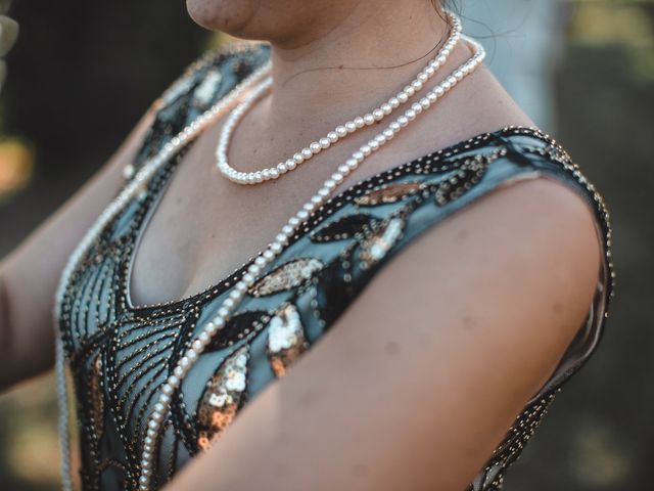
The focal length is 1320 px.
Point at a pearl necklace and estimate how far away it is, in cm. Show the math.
Location: (332, 133)
Opposite edges: (218, 168), (459, 39)
Span in pixels = √((459 - 218)² + (168 - 39)²) = 273 px
Real span ≈ 13.5 cm
Depth = focal length · real span / span in pixels = 1320 · 13.5 / 273 = 65.3 cm
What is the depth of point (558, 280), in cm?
54.8
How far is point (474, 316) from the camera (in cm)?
53.7
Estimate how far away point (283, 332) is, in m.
0.577
